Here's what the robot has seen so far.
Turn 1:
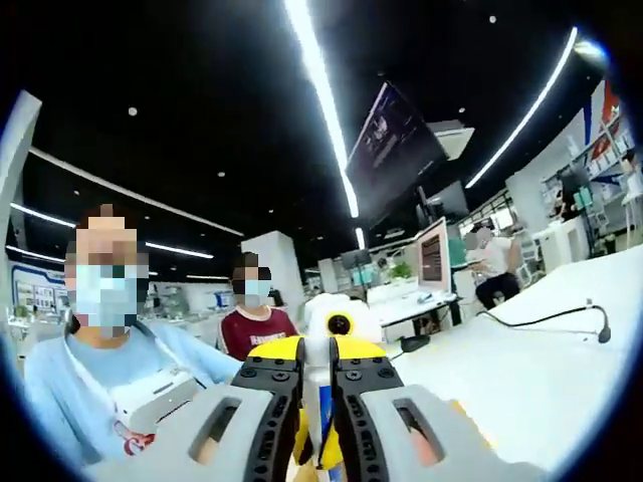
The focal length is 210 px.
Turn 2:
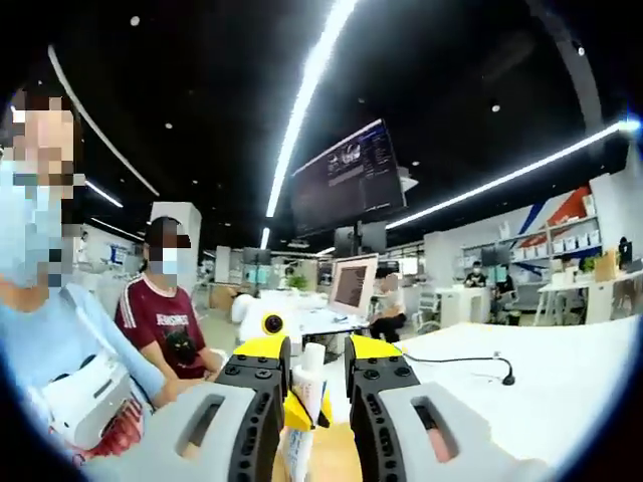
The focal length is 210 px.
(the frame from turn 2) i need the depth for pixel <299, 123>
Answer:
about 1.94 m
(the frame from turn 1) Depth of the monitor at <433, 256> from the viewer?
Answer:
about 0.67 m
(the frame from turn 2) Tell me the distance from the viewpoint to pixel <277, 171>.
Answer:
about 2.93 m
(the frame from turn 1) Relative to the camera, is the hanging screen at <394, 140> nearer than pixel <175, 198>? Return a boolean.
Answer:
true
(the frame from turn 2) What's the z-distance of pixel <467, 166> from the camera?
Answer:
about 2.76 m
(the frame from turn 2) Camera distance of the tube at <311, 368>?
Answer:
about 0.13 m
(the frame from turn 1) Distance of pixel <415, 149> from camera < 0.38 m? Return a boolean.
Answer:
false
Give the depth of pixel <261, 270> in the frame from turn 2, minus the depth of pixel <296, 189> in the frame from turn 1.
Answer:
0.56 m
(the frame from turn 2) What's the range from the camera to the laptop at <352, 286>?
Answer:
about 0.81 m
